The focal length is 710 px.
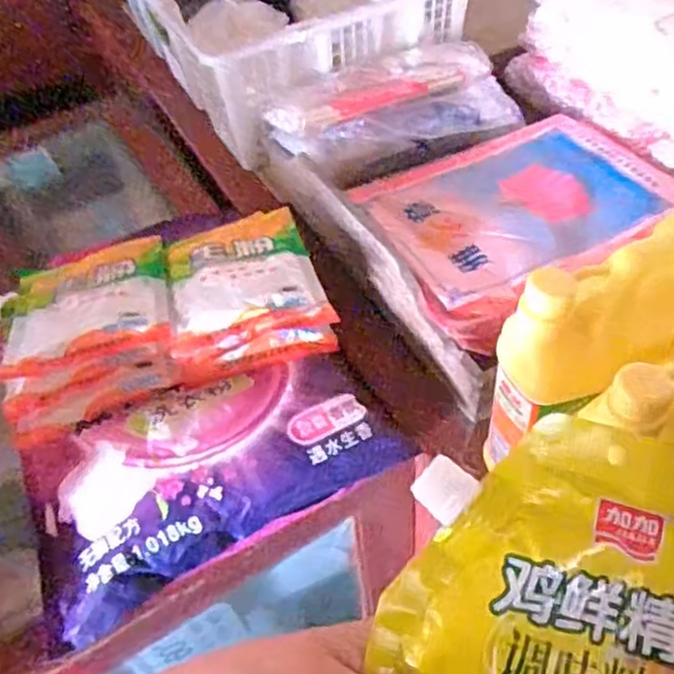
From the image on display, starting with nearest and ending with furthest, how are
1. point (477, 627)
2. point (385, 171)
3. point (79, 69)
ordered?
1. point (477, 627)
2. point (385, 171)
3. point (79, 69)

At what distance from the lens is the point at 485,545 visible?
26.7 centimetres

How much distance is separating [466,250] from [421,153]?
0.140 metres

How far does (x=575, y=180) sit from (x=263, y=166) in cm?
35.6

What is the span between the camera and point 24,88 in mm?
1623

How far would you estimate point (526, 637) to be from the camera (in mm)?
261

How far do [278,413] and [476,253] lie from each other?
23.1cm

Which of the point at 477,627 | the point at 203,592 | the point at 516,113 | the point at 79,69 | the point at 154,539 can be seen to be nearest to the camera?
the point at 477,627

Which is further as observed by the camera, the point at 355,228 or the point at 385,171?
the point at 385,171

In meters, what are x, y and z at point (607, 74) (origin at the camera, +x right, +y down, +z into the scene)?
(0.297, -0.289, 0.759)

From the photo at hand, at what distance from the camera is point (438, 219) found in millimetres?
666

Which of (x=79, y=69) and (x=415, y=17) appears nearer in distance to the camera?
(x=415, y=17)

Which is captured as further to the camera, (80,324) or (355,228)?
(355,228)

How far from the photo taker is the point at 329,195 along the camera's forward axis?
67.6 centimetres

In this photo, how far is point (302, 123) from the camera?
0.720 meters

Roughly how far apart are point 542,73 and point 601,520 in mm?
688

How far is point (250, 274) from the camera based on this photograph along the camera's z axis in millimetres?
613

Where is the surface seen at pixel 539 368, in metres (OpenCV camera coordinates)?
(0.124, 0.019, 0.430)

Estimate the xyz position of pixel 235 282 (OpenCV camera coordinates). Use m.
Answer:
(-0.086, -0.047, 0.611)

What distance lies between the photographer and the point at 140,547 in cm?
50.4

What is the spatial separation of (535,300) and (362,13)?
0.498 meters

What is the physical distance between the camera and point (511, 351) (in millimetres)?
440

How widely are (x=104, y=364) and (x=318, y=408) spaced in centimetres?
17.2
